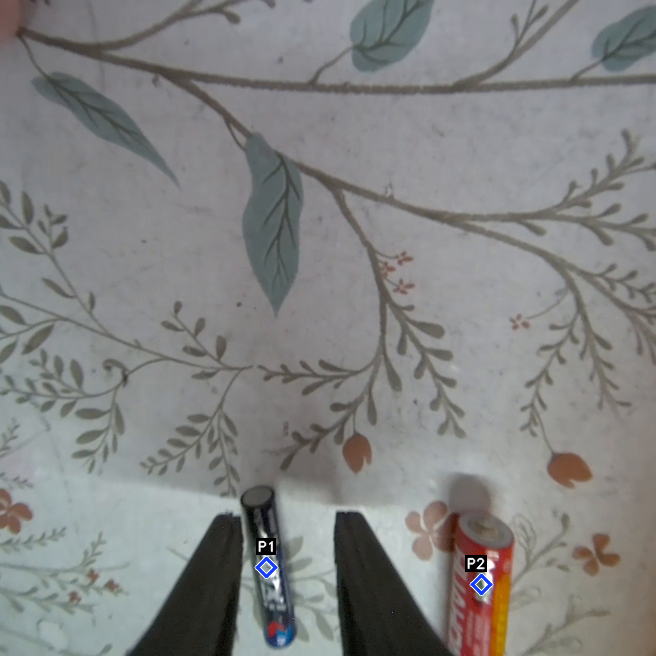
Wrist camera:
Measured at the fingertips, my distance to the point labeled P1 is 2.1 cm.
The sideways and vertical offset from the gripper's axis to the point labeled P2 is 4.7 cm to the right and 1.1 cm down.
